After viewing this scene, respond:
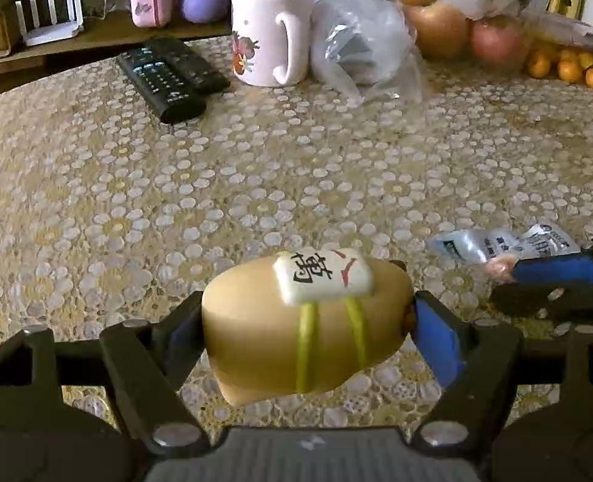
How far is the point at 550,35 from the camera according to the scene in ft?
1.741

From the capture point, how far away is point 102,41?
53.81 inches

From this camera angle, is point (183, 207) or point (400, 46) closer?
point (183, 207)

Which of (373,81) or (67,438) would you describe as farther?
(373,81)

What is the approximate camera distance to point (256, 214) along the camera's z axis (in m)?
0.299

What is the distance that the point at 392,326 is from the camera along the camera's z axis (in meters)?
0.129

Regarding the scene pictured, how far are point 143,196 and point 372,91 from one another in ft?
0.779

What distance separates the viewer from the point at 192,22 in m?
1.451

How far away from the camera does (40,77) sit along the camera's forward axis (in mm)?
1434

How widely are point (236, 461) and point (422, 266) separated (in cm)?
22.9

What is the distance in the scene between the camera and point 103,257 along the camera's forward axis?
0.264 meters

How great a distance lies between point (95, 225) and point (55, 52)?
1.429m

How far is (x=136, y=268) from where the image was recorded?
0.261m

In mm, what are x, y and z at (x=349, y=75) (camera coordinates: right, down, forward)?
(49, -152, 401)

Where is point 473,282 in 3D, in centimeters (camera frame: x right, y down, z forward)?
(10.6, 2.7, 26.1)

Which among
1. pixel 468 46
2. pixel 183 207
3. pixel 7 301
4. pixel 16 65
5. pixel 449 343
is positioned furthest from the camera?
pixel 16 65

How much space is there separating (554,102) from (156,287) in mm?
476
